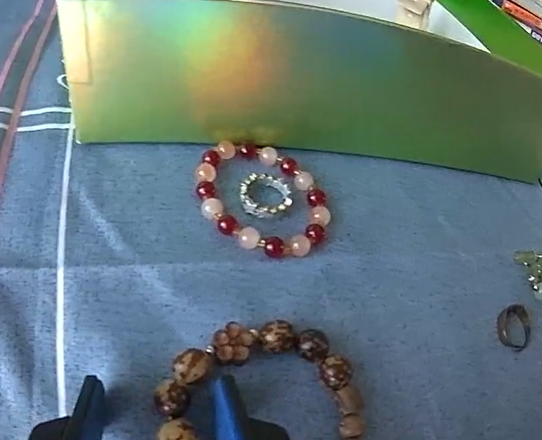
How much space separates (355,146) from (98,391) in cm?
15.9

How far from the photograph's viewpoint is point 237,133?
0.626ft

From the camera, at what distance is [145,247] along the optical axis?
152 mm

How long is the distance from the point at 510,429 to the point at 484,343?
3.8cm

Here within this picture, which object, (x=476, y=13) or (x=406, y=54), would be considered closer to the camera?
(x=406, y=54)

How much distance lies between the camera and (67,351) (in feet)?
0.39

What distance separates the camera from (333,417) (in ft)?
0.42

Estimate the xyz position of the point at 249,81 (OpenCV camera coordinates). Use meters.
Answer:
(-0.007, -0.056, 0.170)

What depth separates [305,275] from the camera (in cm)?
16.0

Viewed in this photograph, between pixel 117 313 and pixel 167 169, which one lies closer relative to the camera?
pixel 117 313

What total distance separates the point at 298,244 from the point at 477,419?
98 mm

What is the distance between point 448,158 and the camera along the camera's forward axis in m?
0.22

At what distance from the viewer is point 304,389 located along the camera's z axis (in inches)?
5.19

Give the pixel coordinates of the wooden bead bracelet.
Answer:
[261, 396]

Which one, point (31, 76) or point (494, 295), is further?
point (31, 76)

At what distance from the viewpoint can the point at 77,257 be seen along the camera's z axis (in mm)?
143

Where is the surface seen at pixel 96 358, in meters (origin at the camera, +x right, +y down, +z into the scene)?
(-0.053, 0.043, 0.121)

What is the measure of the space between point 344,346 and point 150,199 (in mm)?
93
